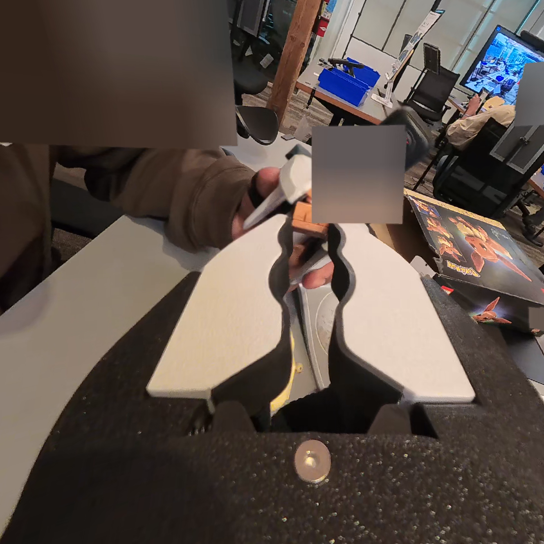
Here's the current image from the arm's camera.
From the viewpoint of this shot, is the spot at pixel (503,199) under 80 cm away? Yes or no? No
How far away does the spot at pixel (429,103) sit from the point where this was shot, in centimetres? 392.8 cm
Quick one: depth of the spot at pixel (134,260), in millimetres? 393 mm
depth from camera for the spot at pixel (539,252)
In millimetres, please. 2934 mm
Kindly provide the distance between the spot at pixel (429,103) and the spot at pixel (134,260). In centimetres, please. 484.1 cm
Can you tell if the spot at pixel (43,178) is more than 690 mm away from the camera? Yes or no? No
